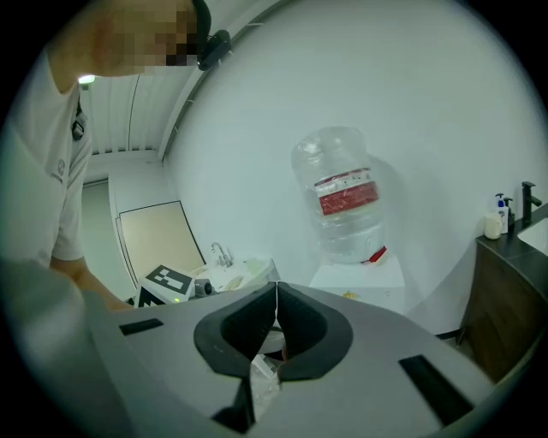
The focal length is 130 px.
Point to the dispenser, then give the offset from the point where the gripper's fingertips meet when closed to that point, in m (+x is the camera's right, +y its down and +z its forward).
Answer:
[346,210], offset (0.198, -0.073, 0.215)

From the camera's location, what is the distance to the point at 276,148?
0.669m

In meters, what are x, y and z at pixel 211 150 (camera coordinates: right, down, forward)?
(-0.562, -0.608, 1.004)

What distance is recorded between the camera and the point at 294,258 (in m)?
0.761

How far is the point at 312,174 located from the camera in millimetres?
365

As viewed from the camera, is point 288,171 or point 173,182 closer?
point 288,171

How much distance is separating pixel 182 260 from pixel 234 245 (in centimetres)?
96.9

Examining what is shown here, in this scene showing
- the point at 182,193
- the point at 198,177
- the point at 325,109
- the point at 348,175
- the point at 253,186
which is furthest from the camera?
the point at 182,193

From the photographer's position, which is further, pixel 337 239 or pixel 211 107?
pixel 211 107

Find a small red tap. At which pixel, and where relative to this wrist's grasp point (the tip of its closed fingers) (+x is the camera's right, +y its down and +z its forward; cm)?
[378,254], offset (32.7, 5.9, 22.4)

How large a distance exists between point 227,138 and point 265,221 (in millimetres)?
705

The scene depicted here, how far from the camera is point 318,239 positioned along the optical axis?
1.380 feet

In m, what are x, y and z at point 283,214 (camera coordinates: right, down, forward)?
(0.049, -0.024, 0.734)

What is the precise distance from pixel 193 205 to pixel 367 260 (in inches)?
67.85

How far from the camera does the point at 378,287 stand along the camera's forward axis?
266 millimetres

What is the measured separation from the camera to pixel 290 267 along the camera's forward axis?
2.597ft

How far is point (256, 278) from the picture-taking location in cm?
75.5

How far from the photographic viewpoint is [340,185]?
1.047ft

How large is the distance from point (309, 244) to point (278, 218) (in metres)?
0.230
